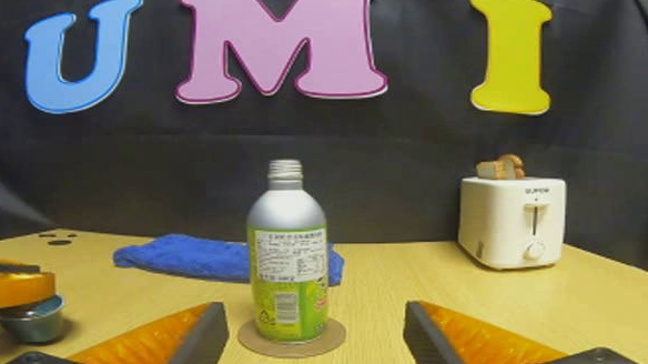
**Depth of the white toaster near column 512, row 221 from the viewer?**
Around 44.8 cm

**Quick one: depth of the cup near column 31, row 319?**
Around 19.9 cm

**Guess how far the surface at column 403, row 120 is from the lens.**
Around 60.8 cm

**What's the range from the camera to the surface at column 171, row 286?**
Around 43.5 cm

